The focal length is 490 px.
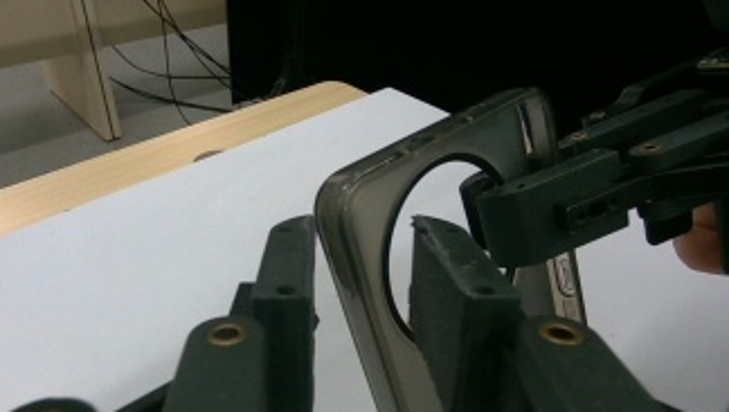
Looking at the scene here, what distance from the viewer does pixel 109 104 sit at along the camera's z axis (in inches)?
63.65

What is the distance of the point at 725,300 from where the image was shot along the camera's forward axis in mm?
380

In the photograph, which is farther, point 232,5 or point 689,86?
point 232,5

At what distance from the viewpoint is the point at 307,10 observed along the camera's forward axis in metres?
1.365

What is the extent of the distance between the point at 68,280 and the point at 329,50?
124.6 cm

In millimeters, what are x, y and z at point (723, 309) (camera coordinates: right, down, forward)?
(260, 76, 373)

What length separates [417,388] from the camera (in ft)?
0.425

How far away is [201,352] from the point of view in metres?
0.065

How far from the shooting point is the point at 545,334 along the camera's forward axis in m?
0.072

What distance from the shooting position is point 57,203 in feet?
1.358

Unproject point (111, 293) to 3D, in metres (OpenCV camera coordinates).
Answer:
(-0.171, 0.059, 0.314)

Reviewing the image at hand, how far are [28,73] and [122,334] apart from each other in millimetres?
2307

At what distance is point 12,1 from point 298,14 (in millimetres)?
790

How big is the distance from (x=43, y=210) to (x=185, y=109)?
1582 mm

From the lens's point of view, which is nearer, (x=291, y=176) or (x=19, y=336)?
(x=19, y=336)

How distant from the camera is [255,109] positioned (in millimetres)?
593

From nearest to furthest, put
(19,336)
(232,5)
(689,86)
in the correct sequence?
(689,86), (19,336), (232,5)

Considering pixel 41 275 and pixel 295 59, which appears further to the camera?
pixel 295 59

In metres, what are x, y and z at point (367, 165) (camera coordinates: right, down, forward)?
(0.001, -0.010, 0.127)

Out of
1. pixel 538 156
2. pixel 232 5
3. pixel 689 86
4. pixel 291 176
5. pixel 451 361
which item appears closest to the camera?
pixel 451 361

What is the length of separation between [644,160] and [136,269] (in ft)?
1.036

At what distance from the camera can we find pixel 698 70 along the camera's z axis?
18.0 centimetres

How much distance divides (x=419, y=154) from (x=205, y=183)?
0.335 m
